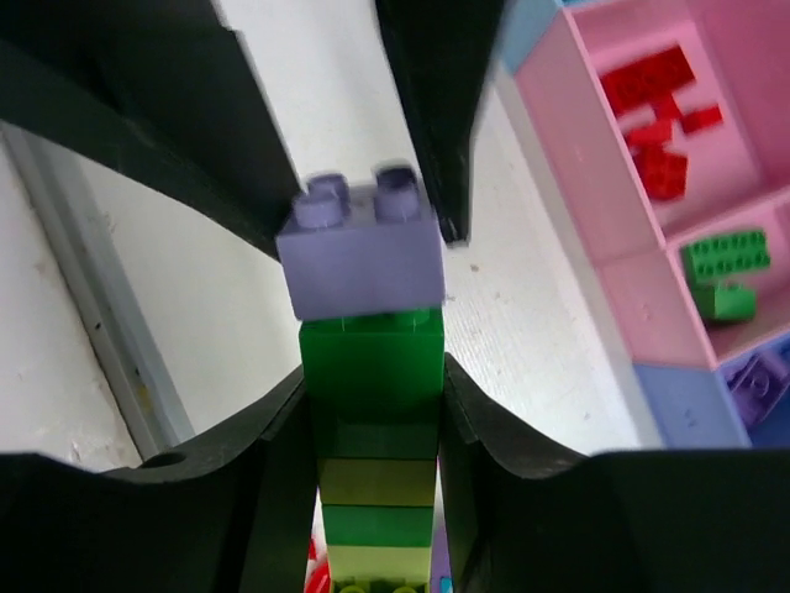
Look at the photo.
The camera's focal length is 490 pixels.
**Question:** Is less or more of the green lego at pixel column 725, row 303 found on the photo's left half than on its right half?
**Answer:** Less

**Question:** In a frame centered on the green lego at pixel column 725, row 303 with image x pointing right, is the x coordinate of the purple brick at pixel column 361, row 247 positive or negative?
**Answer:** Negative

**Question:** If a background remover erased everything farther away than the nearer of the green lego at pixel column 725, row 303 and the purple brick at pixel column 361, row 247, would the green lego at pixel column 725, row 303 survive?
**Answer:** No

**Question:** Suppose a lens blur is added that grows stronger with distance from the camera. Which of the purple brick at pixel column 361, row 247 or the green lego at pixel column 725, row 303 would be more blurred?
**Answer:** The green lego

